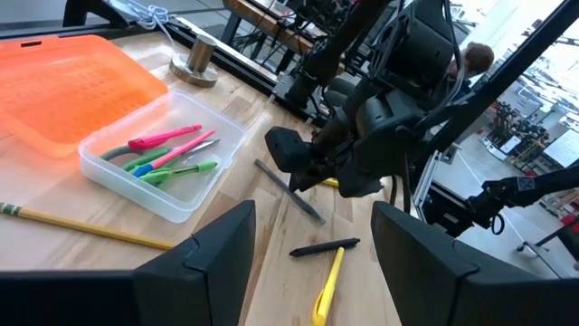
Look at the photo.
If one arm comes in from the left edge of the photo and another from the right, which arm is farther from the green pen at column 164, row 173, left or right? right
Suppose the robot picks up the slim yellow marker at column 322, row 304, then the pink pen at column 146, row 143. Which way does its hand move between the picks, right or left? left
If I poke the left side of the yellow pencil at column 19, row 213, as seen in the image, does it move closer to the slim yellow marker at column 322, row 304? yes
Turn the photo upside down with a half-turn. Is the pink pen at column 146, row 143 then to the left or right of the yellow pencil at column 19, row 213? left
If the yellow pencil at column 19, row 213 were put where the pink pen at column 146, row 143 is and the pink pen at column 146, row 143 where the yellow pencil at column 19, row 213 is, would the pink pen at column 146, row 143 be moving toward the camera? yes
